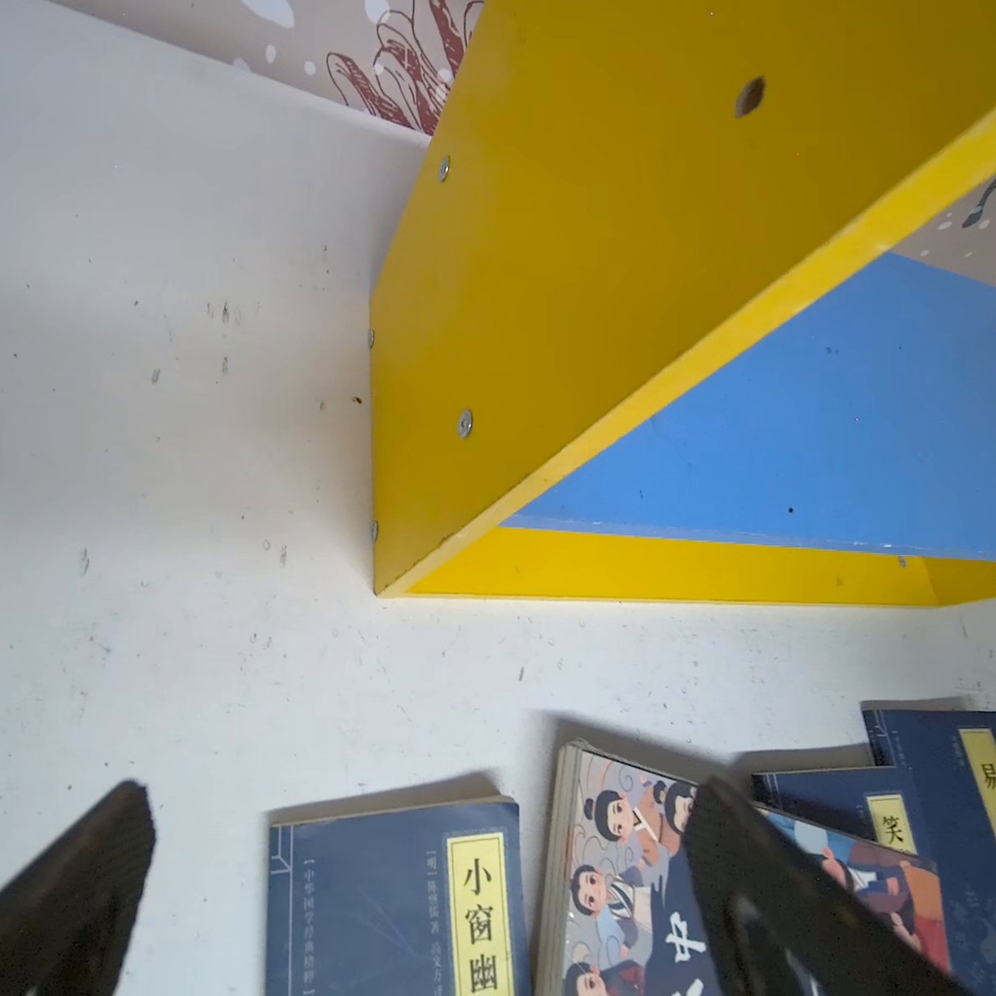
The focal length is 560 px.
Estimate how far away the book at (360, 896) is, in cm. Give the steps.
True size ~ 12.6 cm
Opposite edges: (267, 896), (522, 896)
Size in pixels = 522 - 267 = 255 px
Depth = focal length * true size / size in pixels = 560 * 12.6 / 255 = 27.7 cm
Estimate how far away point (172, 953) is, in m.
0.243
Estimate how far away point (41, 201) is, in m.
0.342
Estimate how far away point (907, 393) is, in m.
0.329
